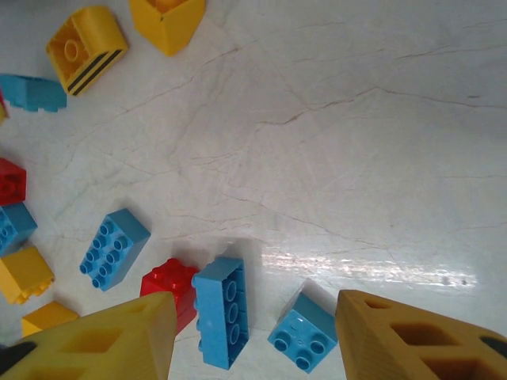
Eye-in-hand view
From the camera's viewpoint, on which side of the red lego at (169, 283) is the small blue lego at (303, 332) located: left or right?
Right

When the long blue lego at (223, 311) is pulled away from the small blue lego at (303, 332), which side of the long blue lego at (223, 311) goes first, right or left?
Left

